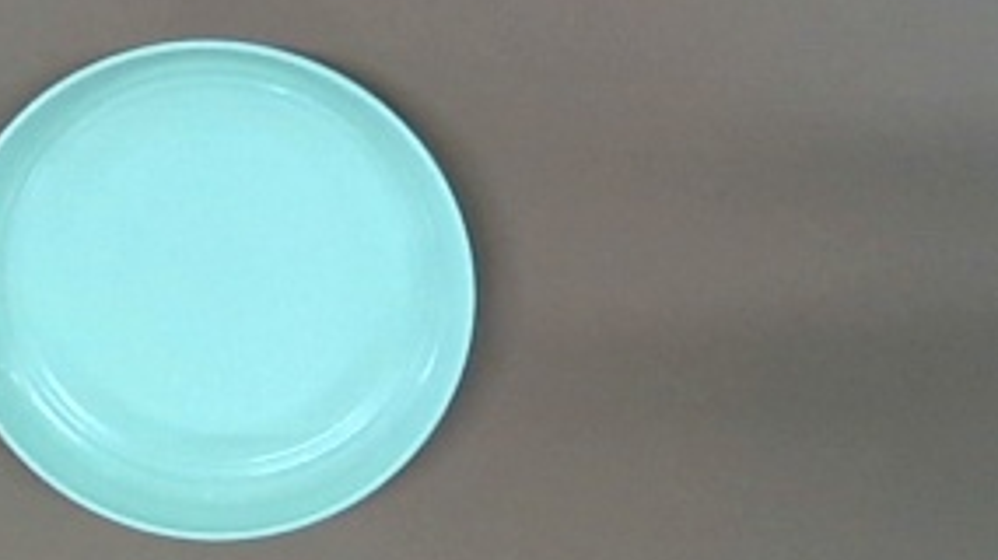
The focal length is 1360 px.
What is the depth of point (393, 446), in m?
0.533
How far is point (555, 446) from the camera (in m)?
0.547
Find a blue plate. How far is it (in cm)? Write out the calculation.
Position in the image: (215, 260)
Edge pixels: (211, 43), (211, 537)
Apparent span = 537 - 43 = 494 px
Physical span ≈ 19.6 cm
Distance = focal length × physical span / apparent span = 1360 × 19.6 / 494 = 54.0 cm
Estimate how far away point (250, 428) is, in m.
0.544
